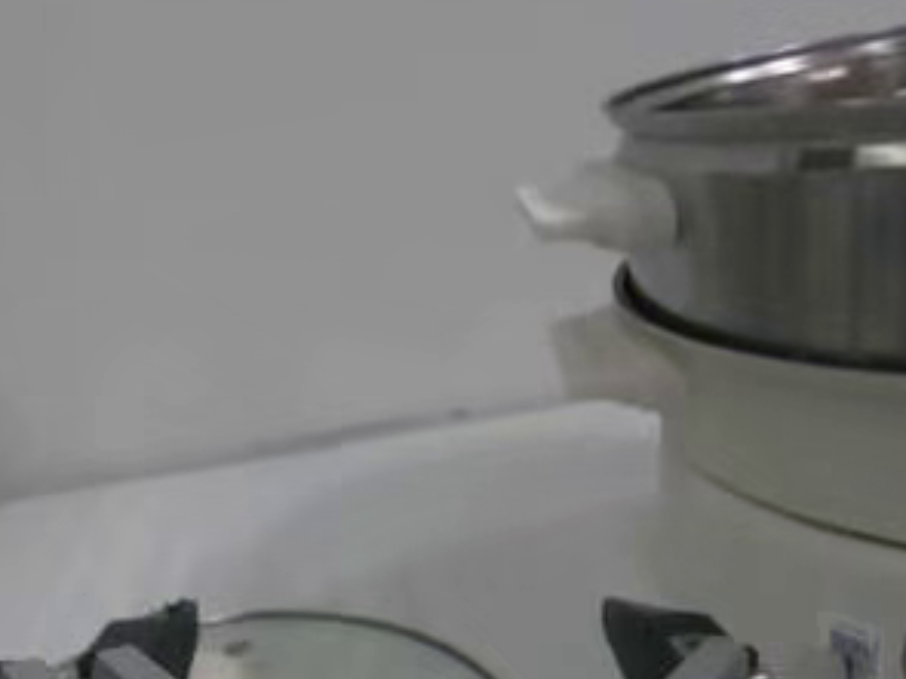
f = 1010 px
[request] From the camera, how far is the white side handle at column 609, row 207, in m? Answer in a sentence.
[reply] The white side handle at column 609, row 207 has a depth from the camera of 0.334 metres.
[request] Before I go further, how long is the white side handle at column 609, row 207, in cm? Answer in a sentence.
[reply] A ruler laid along the white side handle at column 609, row 207 would read about 5.2 centimetres.
